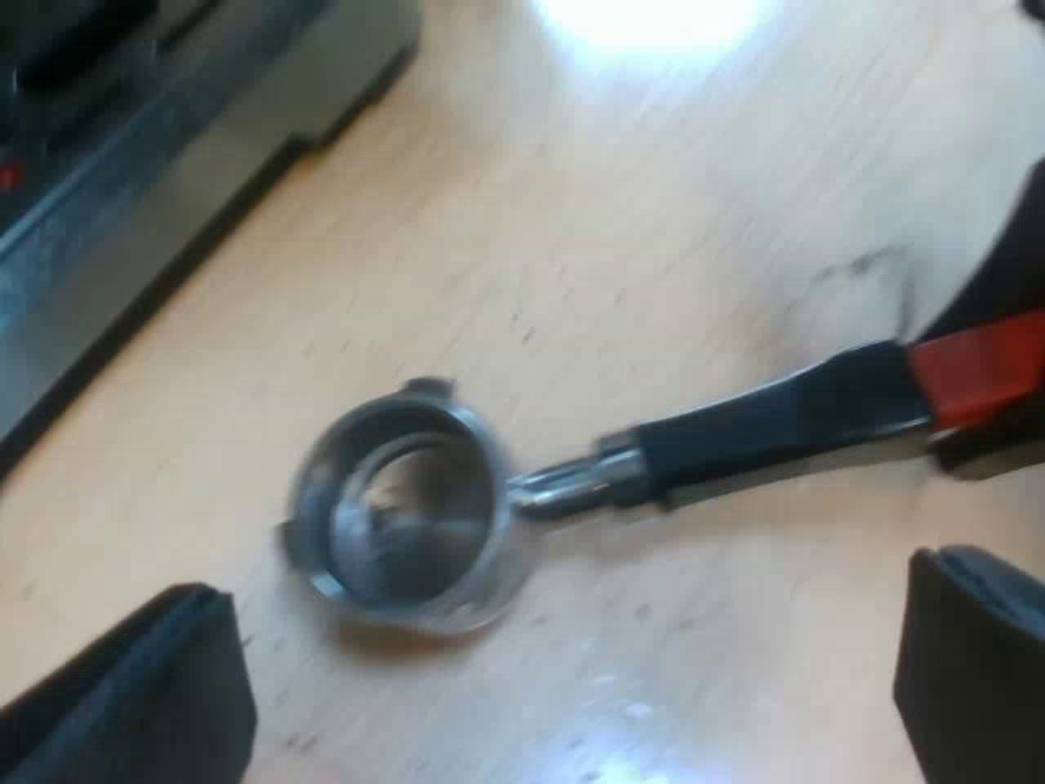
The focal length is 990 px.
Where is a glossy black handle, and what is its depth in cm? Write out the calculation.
Location: (861, 396)
Opposite edges: (643, 457), (914, 382)
Apparent size = √((914 − 643)² + (457 − 382)²) = 281 px
Physical size ≈ 7.0 cm
Distance = focal length × physical size ÷ apparent size = 990 × 7.0 ÷ 281 = 24.7 cm
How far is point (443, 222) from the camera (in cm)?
35.2
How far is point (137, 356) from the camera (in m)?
0.32
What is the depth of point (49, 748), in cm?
8.3
